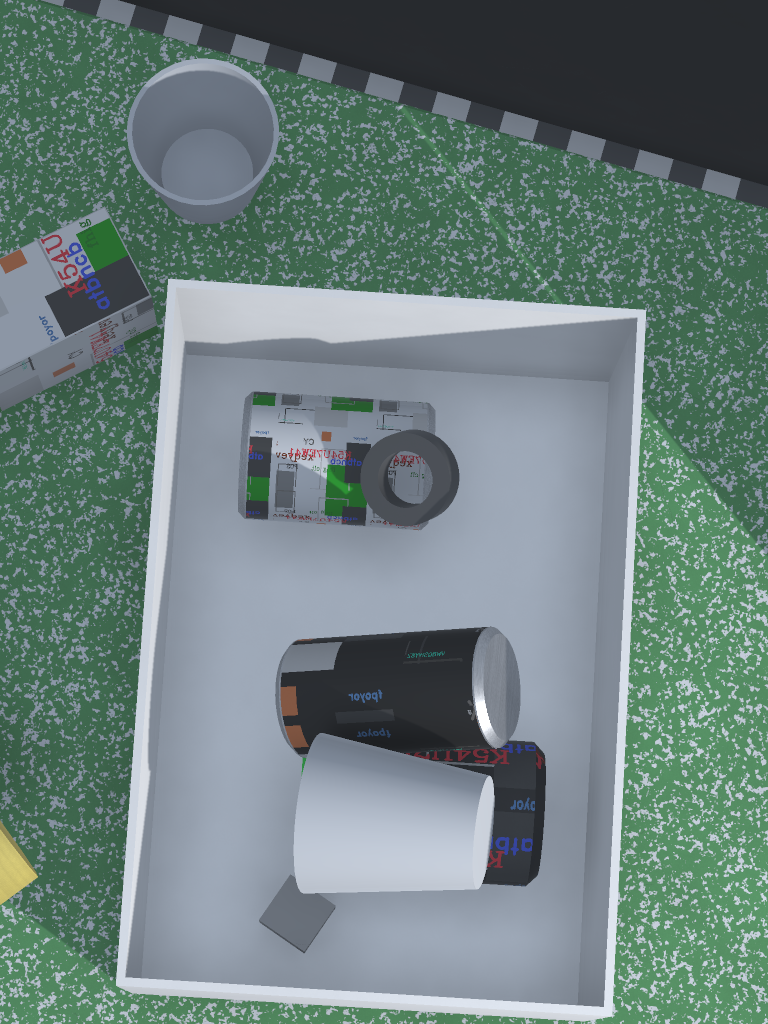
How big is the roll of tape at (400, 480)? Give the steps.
Actual span ≈ 5.5 cm
Opposite edges: (364, 495), (455, 459)
Span in the image = sqrt((455 - 364)^2 + (495 - 459)^2) = 98 px
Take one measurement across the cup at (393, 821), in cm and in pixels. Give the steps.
Actual span ≈ 7.3 cm
Opposite edges: (387, 891), (400, 753)
Span in the image = sqrt((400 - 387)^2 + (891 - 753)^2) = 139 px
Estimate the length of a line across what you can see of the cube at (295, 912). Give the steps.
Actual span ≈ 3.2 cm
Opposite edges: (274, 897), (320, 929)
Span in the image = sqrt((320 - 274)^2 + (929 - 897)^2) = 56 px
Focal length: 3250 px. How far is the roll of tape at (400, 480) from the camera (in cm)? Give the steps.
Depth = focal length * actual span / span in the image = 3250 * 5.5 / 98 = 182.4 cm
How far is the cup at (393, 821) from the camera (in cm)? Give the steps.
Depth = focal length * actual span / span in the image = 3250 * 7.3 / 139 = 170.7 cm
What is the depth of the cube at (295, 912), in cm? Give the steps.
Depth = focal length * actual span / span in the image = 3250 * 3.2 / 56 = 185.7 cm
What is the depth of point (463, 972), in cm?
186.8
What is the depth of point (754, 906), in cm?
188.1
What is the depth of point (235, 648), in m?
1.90
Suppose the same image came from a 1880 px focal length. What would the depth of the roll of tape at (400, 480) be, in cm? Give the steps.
Depth = focal length * actual span / span in the image = 1880 * 5.5 / 98 = 105.5 cm
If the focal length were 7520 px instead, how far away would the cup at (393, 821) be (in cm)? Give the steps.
Depth = focal length * actual span / span in the image = 7520 * 7.3 / 139 = 394.9 cm
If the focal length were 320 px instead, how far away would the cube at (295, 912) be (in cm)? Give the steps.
Depth = focal length * actual span / span in the image = 320 * 3.2 / 56 = 18.3 cm
